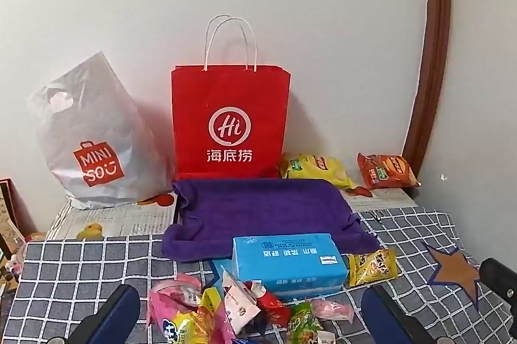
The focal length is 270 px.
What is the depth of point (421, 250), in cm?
46.2
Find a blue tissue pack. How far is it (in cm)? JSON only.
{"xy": [293, 266], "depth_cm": 35.0}
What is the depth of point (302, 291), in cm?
36.0
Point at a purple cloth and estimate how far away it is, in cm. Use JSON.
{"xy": [218, 212], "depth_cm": 52.7}
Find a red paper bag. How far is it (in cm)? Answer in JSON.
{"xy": [228, 112], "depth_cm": 49.1}
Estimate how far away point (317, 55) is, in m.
0.533
